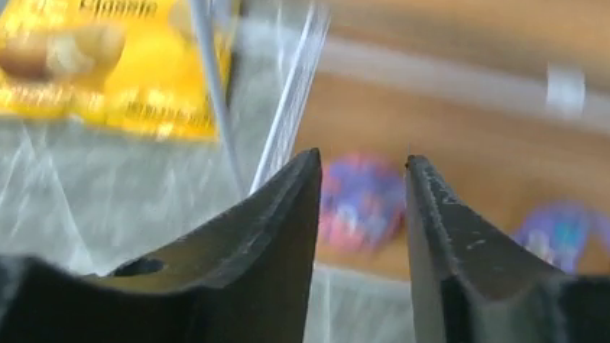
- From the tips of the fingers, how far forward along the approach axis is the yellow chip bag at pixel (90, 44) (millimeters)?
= 184
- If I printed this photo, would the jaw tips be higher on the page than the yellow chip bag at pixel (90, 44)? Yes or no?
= no
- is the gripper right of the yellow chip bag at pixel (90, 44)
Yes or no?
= yes
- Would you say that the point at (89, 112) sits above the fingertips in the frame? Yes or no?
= yes
